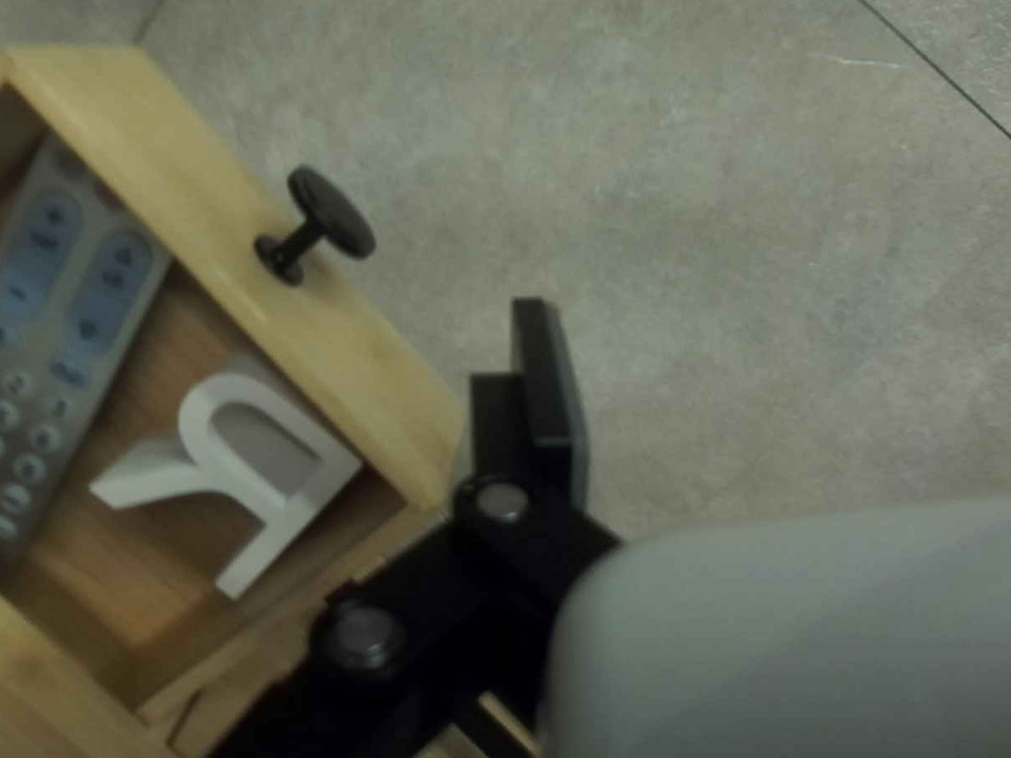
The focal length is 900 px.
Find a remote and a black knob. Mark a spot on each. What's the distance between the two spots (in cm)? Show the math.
Remote: at (40, 359), depth ~ 28.1 cm
Black knob: at (329, 212), depth ~ 24.7 cm
Difference across the image ~ 10.5 cm
Depth difference = 28.1 - 24.7 = 3.4 cm
Distance = sqrt(difference across the image**2 + depth difference**2) = sqrt(10.5**2 + 3.4**2) = 11.0 cm
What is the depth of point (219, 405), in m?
0.26
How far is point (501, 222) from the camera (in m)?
0.36
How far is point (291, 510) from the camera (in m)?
0.27
